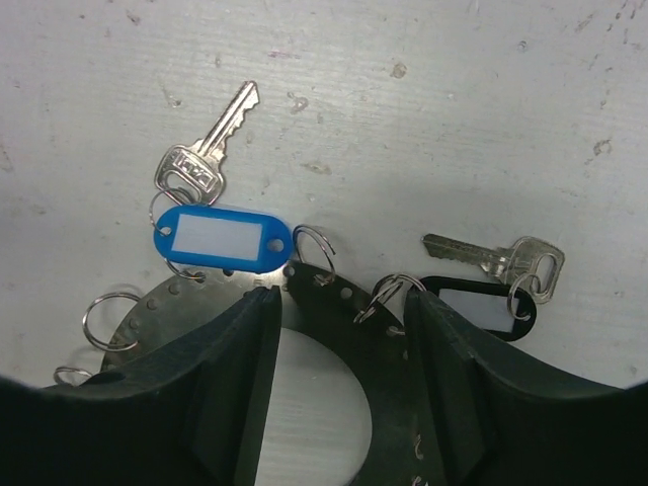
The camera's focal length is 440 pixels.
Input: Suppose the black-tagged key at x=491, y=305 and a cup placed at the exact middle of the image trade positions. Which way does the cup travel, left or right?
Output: right
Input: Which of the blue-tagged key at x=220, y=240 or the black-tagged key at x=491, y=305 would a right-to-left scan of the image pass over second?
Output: the blue-tagged key
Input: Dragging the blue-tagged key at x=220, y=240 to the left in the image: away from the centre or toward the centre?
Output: away from the centre
